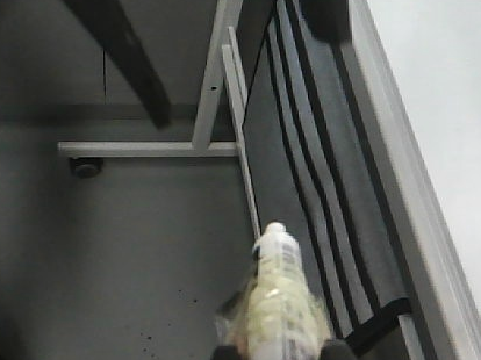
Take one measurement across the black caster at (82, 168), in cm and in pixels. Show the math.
True size ≈ 6.2 cm
Endpoints: (70, 168), (101, 168)
Size in pixels = 101 − 70 = 31 px
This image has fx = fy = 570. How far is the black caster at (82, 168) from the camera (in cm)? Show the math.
Depth = focal length × true size / size in pixels = 570 × 6.2 / 31 = 114.0 cm
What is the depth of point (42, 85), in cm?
111.1
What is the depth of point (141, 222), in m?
1.187
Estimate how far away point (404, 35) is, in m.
0.374
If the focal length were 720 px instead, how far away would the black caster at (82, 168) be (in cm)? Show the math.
Depth = focal length × true size / size in pixels = 720 × 6.2 / 31 = 144.0 cm
